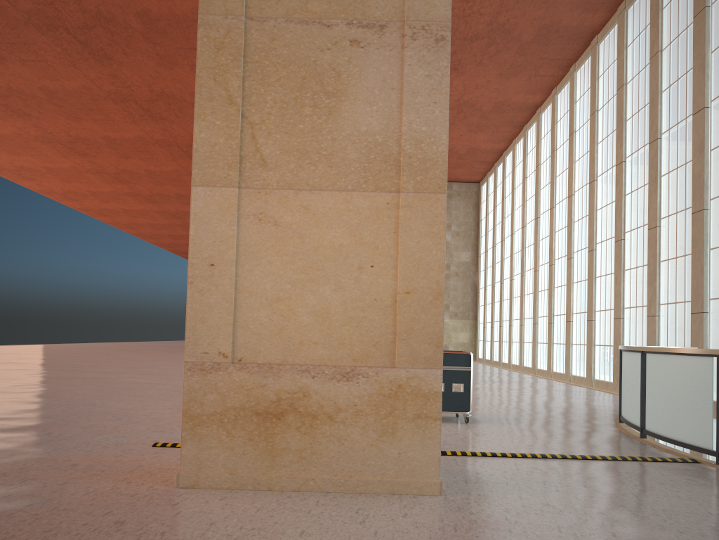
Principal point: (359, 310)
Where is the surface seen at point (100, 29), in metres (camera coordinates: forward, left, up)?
(32.32, 13.46, 14.63)

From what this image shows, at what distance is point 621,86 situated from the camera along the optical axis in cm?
2821

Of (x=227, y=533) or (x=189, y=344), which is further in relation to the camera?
(x=189, y=344)

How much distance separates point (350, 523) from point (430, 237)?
131 inches

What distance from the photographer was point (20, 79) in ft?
129

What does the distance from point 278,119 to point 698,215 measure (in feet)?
61.9

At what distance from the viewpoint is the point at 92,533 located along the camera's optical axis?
5.50 meters

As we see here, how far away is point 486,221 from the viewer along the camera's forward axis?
57970 millimetres

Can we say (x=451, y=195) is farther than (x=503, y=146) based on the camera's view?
Yes

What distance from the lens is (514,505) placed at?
6.82 m

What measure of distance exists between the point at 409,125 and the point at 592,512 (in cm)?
481

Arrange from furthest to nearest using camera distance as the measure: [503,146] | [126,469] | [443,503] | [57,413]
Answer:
[503,146] > [57,413] > [126,469] > [443,503]

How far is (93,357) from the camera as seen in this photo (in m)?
38.6

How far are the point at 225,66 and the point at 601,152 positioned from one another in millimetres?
27416

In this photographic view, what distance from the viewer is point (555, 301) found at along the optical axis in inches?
1464

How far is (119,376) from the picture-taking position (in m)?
23.8

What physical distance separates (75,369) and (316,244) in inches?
913

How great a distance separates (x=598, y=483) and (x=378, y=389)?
10.7 ft

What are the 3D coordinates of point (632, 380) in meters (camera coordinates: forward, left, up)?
(12.61, -5.55, -1.40)

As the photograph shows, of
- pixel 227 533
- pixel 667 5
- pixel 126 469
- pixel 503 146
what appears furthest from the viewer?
pixel 503 146

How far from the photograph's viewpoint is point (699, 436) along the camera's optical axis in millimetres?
9899

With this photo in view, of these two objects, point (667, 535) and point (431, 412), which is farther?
point (431, 412)

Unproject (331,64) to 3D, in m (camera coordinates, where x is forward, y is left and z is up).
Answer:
(7.43, 0.33, 2.94)
